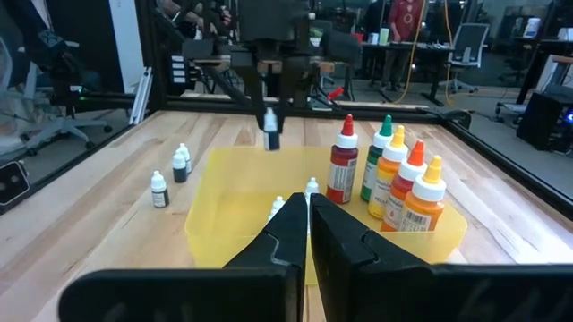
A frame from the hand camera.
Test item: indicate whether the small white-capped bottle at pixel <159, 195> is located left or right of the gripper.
left
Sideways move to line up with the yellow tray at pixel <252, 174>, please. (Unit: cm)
left 5.6 cm
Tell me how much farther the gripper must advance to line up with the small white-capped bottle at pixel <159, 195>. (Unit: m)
0.234 m
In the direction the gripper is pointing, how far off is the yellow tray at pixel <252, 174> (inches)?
11.0 in
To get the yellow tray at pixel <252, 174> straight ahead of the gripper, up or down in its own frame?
down
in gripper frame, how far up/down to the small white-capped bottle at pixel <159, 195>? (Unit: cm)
down 11.7 cm
